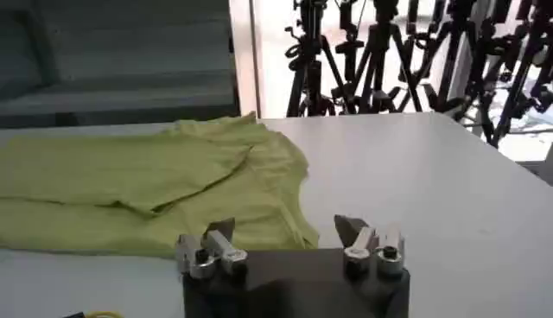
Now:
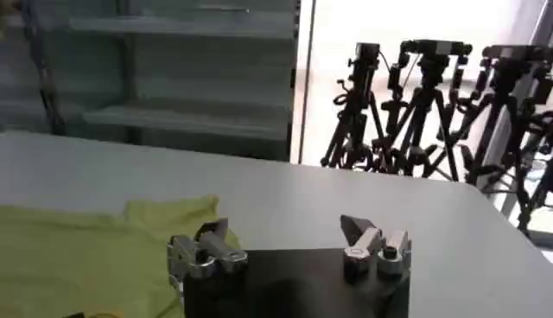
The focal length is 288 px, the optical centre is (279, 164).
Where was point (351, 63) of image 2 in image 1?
[296, 5]
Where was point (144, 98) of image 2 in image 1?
[69, 80]
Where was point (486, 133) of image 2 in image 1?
[447, 66]
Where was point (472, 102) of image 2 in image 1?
[430, 36]
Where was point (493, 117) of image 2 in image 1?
[454, 48]
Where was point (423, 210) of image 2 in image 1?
[390, 148]
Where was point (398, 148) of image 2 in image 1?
[360, 95]
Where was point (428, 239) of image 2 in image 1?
[398, 180]
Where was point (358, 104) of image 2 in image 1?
[310, 51]
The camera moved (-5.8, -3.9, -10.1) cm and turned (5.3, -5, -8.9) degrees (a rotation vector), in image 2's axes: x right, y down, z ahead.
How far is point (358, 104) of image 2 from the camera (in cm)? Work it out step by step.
In image 1: (310, 51)
Lens distortion: small
Without the rotation = (310, 51) rotated by (-5.3, 5, 8.9) degrees = (349, 87)
Shift in y = 87 − 104 = -17 px
Pixels from centre = 87 − 164 = -77 px
Depth = (focal length × move down − pixels from centre × move ahead) / shift = (288 × (-3.9) − (-77) × (-10.1)) / (-17) = (-1123.2 − 777.7) / (-17) = -1900.9 / (-17) = 111.8 cm
